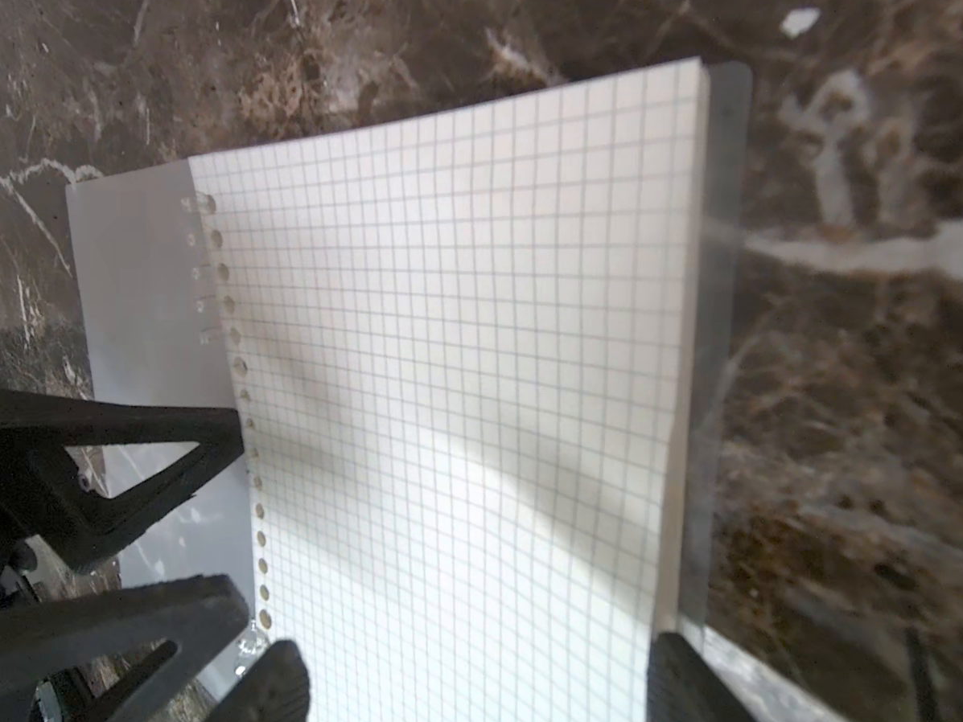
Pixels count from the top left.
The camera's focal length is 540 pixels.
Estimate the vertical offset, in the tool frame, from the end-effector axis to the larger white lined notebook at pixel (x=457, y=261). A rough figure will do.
The gripper's vertical error to the larger white lined notebook at pixel (x=457, y=261), expressed in its own frame, is 0.05 meters up.
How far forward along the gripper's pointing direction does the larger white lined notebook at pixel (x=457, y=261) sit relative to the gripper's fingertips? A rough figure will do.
The larger white lined notebook at pixel (x=457, y=261) is 0.06 meters ahead.
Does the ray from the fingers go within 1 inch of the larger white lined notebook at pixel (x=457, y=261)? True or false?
False
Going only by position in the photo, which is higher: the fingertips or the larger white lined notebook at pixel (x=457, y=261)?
The larger white lined notebook at pixel (x=457, y=261) is higher in the photo.
